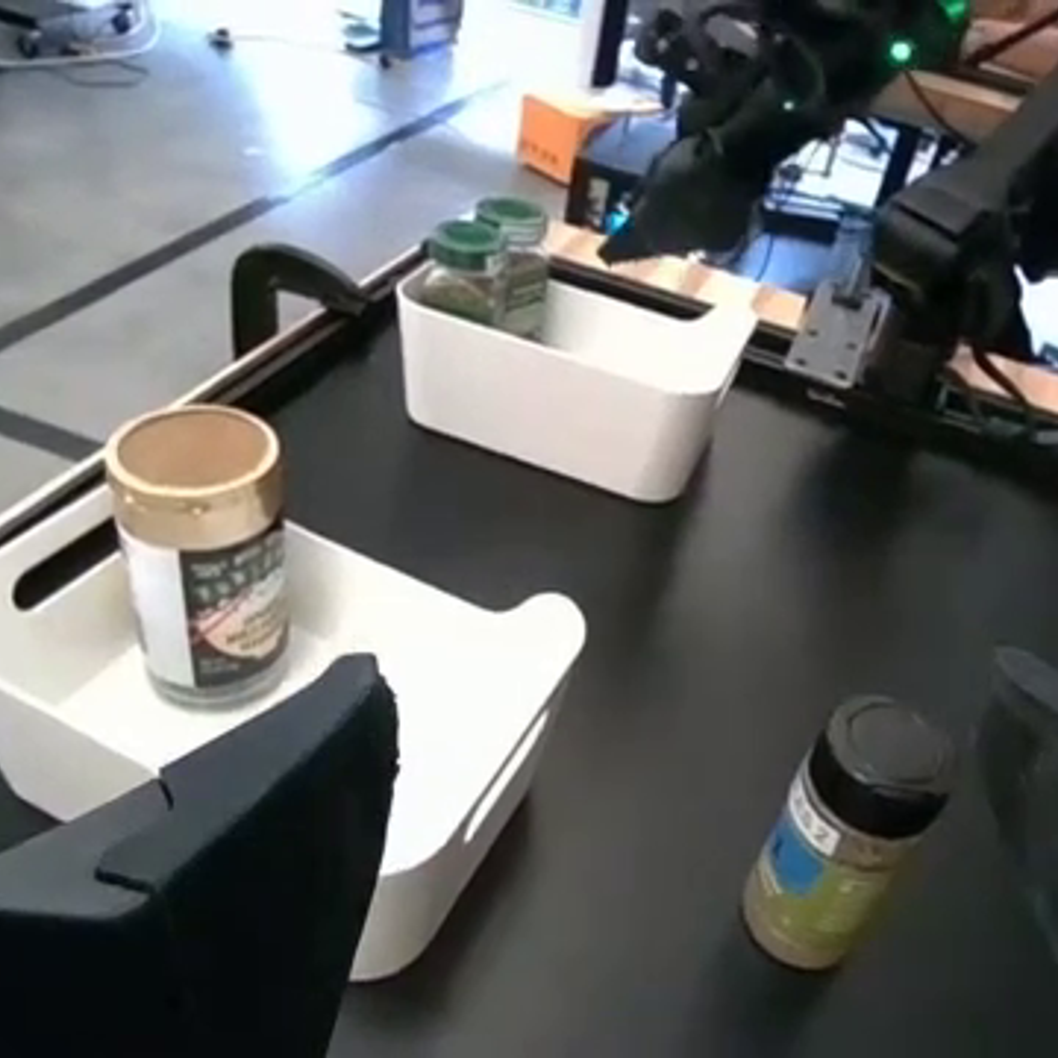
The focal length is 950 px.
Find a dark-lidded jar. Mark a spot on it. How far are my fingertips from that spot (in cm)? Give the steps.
Where the fingertips would meet: at (685, 704), depth ≈ 11.0 cm
Dark-lidded jar: at (459, 289), depth ≈ 54.7 cm
Ahead = object depth - fingertip depth = 54.7 - 11.0 = 43.7 cm
Right of the fingertips ≈ -8.9 cm
Down from the fingertips ≈ -16.2 cm
Total distance = √(ahead² + right² + down²) = √(43.7² + (-8.9)² + (-16.2)²) = 47.4 cm
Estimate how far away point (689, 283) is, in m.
0.81
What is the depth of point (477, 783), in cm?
29.3
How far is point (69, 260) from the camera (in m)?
2.46
